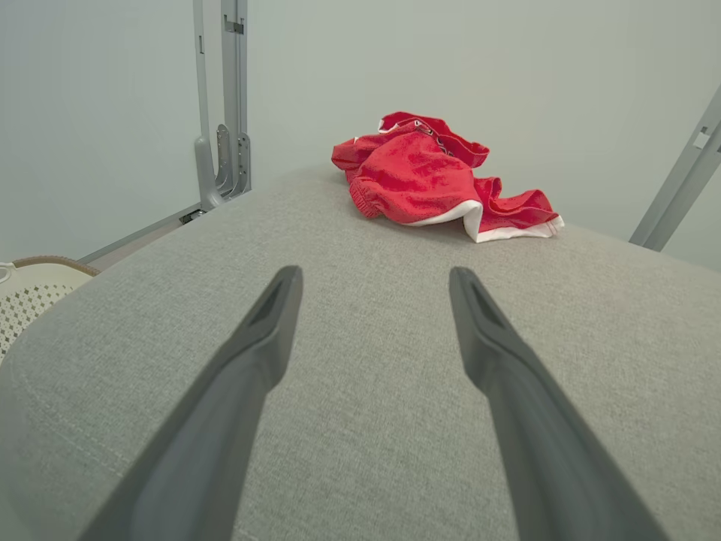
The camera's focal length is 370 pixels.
Q: Which is farther away in this picture, the surface at x=23, y=284 or the surface at x=488, y=309?
A: Looking at the surface at x=23, y=284 and the surface at x=488, y=309, the one further back is the surface at x=23, y=284.
Q: How much distance lies between the surface at x=539, y=64 and the surface at x=229, y=468, point to point? Round it.
A: Going straight from the surface at x=539, y=64 to the surface at x=229, y=468 covers 33in.
Q: Distance, the surface at x=636, y=376 to the surface at x=608, y=58? Round it.
A: The distance from the surface at x=636, y=376 to the surface at x=608, y=58 is 25in.
Q: Judge whether the surface at x=539, y=64 lies more than 11in away from the camera.
A: yep
Q: Range to the surface at x=608, y=58? Round it.
A: Along the camera's viewing axis, the surface at x=608, y=58 is 25in out.
